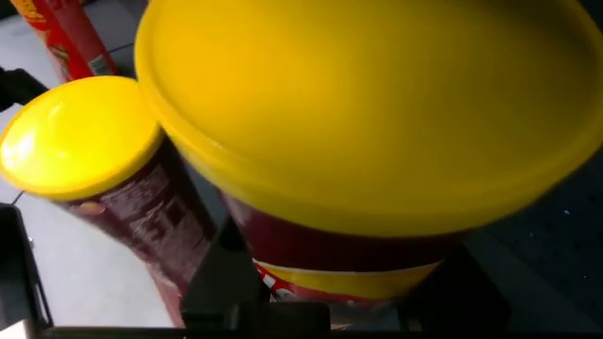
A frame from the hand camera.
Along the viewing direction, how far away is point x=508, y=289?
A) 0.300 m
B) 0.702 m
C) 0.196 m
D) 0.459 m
A
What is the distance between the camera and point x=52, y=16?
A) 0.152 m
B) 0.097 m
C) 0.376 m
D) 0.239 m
C
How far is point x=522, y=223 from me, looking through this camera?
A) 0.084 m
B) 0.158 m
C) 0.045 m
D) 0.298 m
D
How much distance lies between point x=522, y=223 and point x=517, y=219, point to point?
0.005 m
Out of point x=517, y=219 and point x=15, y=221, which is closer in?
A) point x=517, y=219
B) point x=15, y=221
A
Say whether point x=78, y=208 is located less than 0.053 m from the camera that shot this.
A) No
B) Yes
A
